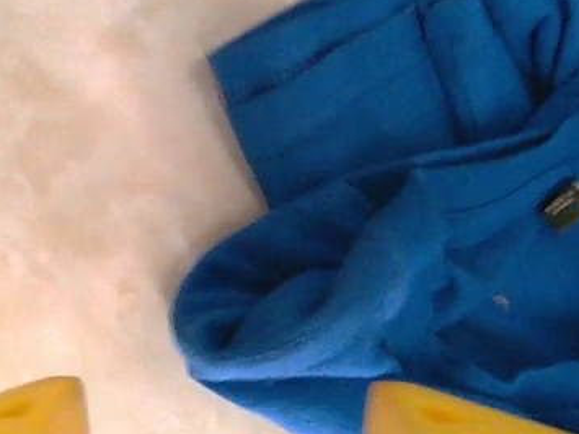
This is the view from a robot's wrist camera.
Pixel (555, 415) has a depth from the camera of 0.219 m.
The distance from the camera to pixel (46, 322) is 0.165 m.
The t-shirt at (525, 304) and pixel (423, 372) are 0.047 m apart.
